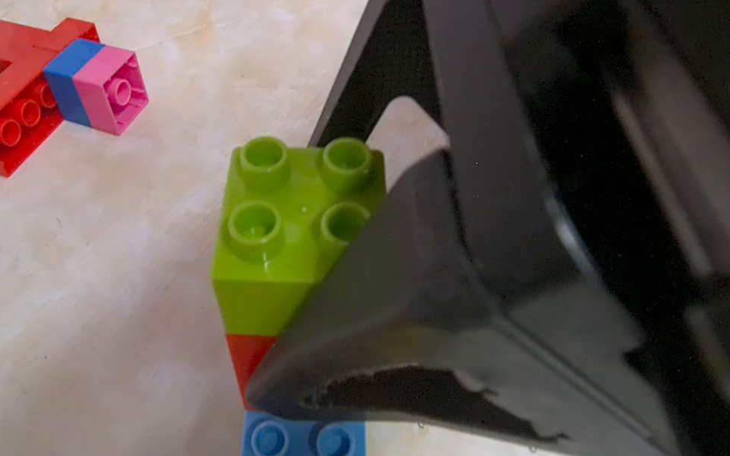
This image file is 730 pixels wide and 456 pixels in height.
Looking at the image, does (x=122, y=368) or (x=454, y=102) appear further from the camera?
(x=122, y=368)

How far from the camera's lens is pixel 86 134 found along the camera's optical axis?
0.268m

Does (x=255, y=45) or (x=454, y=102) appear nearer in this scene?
(x=454, y=102)

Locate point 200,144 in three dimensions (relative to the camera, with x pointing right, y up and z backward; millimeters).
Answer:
(-92, 43, -272)

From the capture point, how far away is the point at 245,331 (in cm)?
9.6

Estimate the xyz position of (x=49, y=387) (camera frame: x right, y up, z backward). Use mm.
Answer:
(-124, -58, -179)

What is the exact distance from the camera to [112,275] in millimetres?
214

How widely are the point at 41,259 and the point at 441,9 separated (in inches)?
8.54

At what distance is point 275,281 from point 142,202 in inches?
7.30

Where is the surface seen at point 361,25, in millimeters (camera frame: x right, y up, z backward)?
(-1, 36, -99)

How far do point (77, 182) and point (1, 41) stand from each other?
0.095 meters

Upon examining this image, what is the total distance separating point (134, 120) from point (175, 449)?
18.3cm

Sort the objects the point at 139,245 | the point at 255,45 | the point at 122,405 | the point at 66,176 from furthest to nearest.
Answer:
the point at 255,45 → the point at 66,176 → the point at 139,245 → the point at 122,405

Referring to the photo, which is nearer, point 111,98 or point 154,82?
point 111,98

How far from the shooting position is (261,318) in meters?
0.093

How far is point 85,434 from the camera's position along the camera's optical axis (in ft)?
0.558

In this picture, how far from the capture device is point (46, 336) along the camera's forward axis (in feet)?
0.629

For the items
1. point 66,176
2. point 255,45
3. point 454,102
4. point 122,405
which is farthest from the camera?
point 255,45

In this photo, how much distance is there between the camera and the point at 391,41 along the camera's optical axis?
3.70 inches

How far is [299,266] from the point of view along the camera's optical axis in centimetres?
8.6

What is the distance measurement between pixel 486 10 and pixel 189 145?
233 millimetres

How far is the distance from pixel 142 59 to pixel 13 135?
0.099 m

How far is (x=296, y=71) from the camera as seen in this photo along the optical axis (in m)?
0.320
